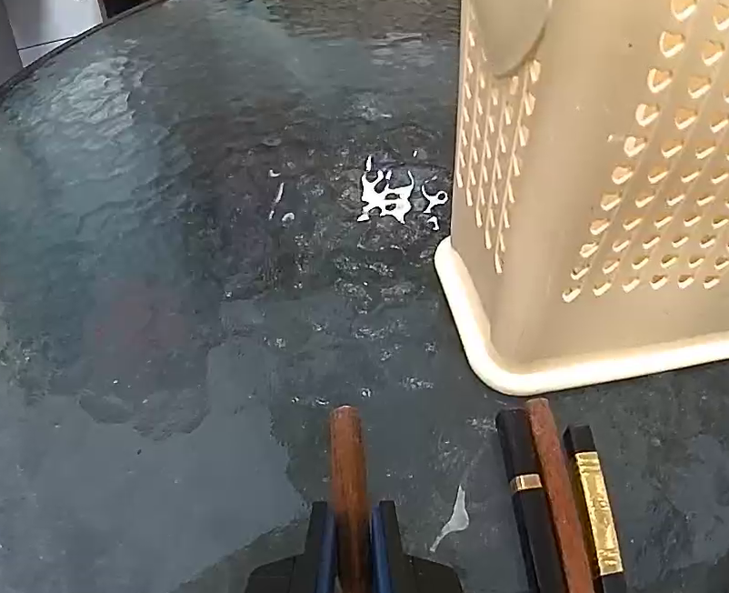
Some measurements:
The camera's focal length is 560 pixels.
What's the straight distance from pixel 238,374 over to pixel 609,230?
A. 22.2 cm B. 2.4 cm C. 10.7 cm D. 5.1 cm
C
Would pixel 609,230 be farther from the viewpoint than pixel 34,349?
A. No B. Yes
A
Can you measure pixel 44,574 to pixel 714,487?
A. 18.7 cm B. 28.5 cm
A
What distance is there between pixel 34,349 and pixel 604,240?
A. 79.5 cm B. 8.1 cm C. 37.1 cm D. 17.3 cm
D
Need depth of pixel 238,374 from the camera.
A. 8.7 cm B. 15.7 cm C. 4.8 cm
B
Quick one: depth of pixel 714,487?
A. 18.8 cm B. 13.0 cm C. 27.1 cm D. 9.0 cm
B
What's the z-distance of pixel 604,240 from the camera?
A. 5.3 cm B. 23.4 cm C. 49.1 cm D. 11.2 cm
D
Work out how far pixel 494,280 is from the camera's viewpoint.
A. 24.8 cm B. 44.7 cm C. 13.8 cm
C
